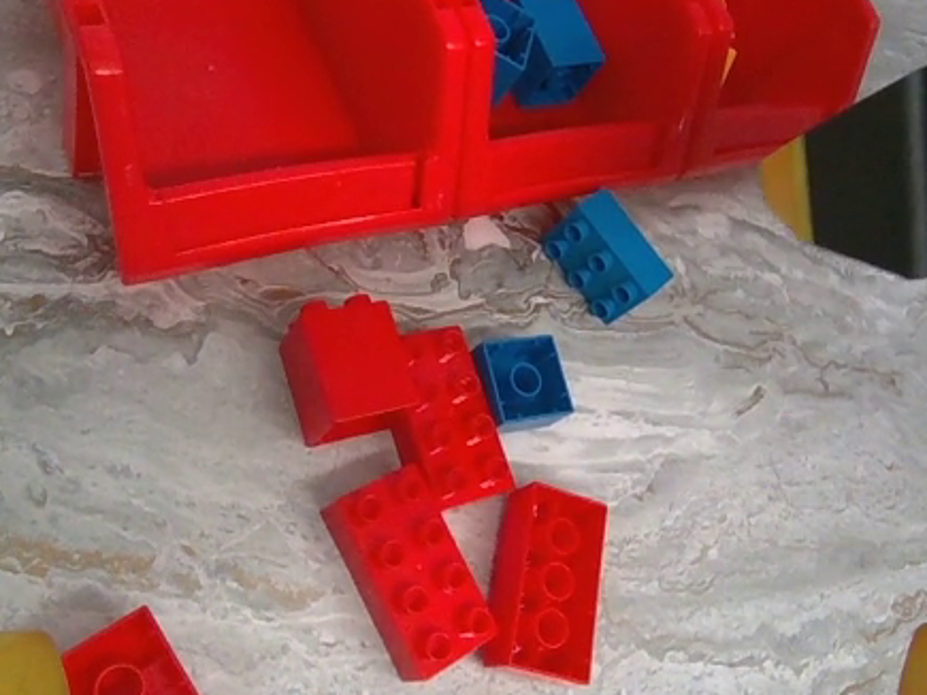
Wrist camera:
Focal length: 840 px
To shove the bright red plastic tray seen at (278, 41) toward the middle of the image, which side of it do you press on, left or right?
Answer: left
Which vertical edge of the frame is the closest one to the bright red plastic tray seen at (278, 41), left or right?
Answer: left
